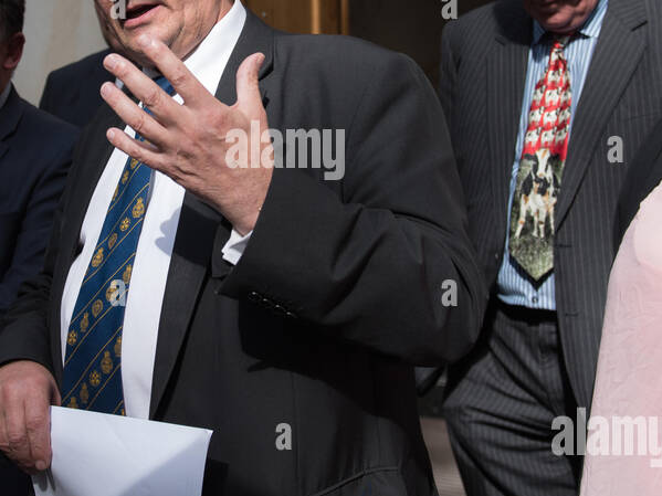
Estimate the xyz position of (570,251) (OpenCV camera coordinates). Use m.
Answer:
(0.61, 0.01, 2.78)

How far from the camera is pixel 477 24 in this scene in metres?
3.25

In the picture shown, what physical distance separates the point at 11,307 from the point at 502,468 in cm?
140

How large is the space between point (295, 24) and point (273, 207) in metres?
4.53

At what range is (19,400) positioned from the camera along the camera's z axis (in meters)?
1.79

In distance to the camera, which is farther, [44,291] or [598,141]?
[598,141]

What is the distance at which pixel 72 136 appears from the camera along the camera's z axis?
2.82 metres

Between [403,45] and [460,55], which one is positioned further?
[403,45]

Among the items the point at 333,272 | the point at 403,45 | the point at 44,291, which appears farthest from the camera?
the point at 403,45

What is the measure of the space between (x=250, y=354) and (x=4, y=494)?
1174 mm

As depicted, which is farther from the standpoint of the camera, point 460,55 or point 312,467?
point 460,55

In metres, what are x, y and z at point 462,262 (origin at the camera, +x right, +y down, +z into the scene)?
(0.20, 0.02, 1.66)

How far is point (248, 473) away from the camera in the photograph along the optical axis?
162 centimetres

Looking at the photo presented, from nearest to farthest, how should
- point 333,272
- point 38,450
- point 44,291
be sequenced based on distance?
point 333,272 < point 38,450 < point 44,291

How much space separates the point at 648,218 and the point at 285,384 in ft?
2.19

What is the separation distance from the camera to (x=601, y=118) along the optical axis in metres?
2.83

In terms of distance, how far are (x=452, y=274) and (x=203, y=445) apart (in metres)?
0.44

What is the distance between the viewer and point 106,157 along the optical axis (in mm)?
2052

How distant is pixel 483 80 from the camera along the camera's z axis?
3.11 m

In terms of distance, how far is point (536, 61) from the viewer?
306 cm

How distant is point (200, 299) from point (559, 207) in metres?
1.39

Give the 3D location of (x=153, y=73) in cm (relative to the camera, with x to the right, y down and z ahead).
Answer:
(-34, -33, 205)

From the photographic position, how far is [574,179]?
2.82m
